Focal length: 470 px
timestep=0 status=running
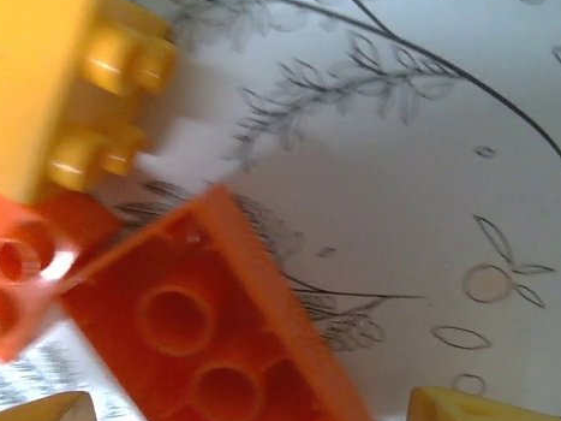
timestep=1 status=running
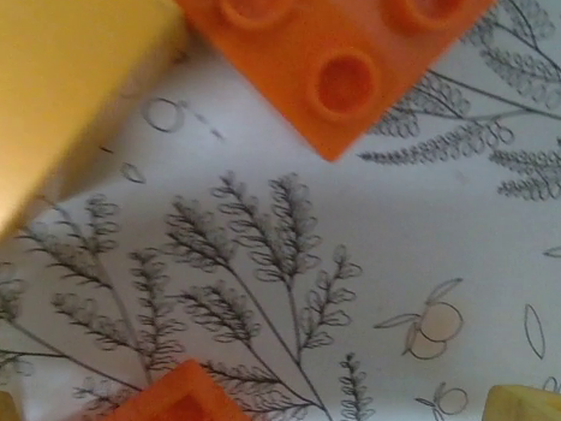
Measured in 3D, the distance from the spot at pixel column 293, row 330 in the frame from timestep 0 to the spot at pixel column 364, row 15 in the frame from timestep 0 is 6 cm.
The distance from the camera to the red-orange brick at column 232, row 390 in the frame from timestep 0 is 9 cm.
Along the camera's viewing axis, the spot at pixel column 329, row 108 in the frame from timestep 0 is 9 cm out.
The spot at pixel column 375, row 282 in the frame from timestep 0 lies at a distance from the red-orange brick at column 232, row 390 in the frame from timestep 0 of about 4 cm.
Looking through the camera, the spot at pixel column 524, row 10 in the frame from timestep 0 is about 8 cm away.
